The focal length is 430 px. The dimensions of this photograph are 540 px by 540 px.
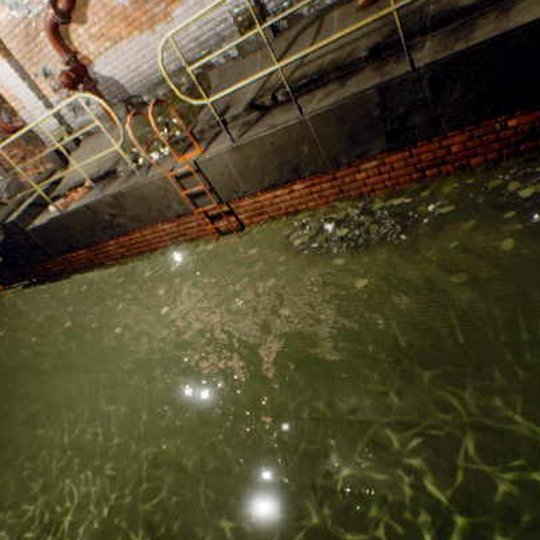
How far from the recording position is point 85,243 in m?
8.24

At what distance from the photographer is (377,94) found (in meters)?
4.62

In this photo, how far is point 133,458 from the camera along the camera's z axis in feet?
32.4

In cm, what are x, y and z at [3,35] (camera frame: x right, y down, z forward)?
(-482, -415, 858)

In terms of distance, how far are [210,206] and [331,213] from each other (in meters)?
1.78

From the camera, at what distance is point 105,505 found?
9476 millimetres

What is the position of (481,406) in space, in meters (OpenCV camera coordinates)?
(3.28, 2.12, 6.38)

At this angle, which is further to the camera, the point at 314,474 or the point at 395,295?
the point at 314,474

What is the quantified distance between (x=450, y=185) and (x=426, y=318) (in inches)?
99.9

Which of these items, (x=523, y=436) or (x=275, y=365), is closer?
(x=523, y=436)

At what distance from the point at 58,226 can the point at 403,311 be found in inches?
248

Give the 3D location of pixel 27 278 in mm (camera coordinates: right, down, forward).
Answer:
(-5863, 262, 10615)

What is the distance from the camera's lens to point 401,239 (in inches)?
229

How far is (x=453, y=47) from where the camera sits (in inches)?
170

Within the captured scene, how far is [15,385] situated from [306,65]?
14.8 metres

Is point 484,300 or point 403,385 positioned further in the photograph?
point 403,385

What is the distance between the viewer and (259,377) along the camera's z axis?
9028 millimetres

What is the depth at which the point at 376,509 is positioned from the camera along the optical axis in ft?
20.9

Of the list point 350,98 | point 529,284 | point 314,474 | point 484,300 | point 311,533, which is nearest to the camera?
point 350,98

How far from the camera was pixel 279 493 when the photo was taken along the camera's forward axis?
741cm

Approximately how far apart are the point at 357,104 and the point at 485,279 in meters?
2.90

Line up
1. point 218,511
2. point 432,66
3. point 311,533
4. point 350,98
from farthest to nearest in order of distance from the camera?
1. point 218,511
2. point 311,533
3. point 350,98
4. point 432,66

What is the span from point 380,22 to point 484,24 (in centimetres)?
153
